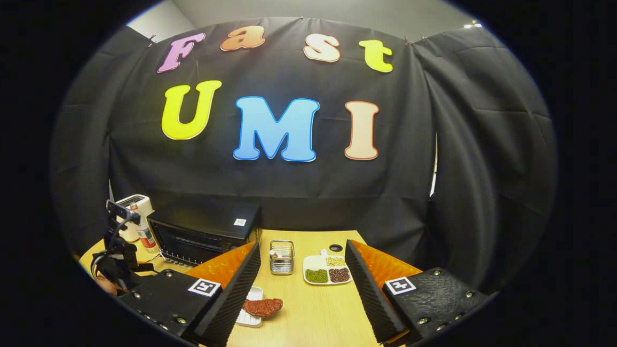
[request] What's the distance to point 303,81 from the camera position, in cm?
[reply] Around 63.1 cm
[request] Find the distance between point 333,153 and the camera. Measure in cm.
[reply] Around 69.7 cm
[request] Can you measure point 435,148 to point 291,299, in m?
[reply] Around 0.900 m
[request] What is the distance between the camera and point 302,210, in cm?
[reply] Around 72.4 cm
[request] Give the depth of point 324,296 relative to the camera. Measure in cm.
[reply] Around 34.6 cm
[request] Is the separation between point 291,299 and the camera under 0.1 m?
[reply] No
